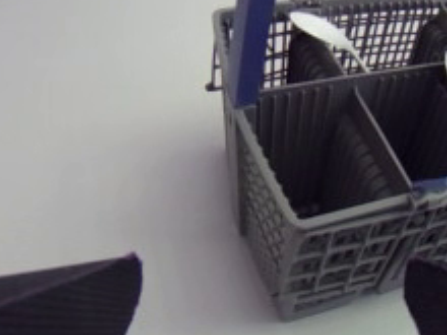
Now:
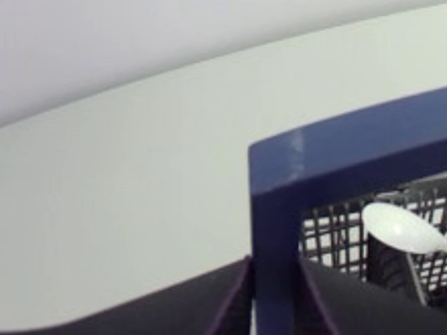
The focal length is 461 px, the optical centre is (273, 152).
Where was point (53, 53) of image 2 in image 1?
out of view
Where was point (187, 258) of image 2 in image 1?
hidden
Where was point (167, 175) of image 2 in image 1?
hidden
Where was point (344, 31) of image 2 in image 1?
out of view
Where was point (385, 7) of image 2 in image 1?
out of view
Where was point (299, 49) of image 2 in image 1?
out of view
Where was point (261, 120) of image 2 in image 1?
hidden
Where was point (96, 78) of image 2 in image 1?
out of view
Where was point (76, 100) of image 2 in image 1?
out of view
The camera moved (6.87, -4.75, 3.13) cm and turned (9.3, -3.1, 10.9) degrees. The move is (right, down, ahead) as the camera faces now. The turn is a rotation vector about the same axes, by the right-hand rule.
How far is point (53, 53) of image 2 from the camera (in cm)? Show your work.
Match in image 1: out of view, so can't triangulate
Depth ≈ 50.3 cm
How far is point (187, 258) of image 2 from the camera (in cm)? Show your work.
Match in image 1: hidden, so can't triangulate
Depth ≈ 33.5 cm
